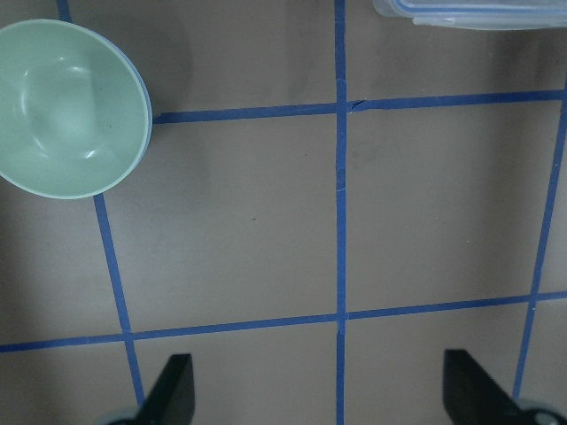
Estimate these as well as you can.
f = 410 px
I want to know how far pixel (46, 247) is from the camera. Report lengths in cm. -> 42.5 cm from the camera.
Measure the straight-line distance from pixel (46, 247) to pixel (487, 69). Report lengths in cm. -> ~48.0 cm
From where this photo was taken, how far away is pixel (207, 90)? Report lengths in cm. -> I'd estimate 38.9 cm.
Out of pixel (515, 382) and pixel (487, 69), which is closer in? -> Pixel (487, 69).
